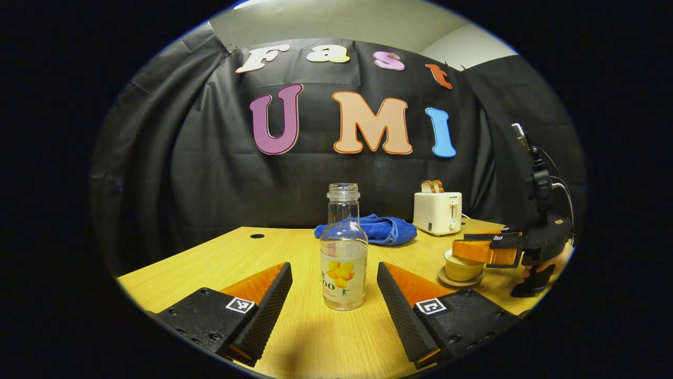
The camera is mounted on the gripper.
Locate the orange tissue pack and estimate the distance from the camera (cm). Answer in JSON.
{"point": null, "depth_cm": null}
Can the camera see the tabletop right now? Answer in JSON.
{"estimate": true}
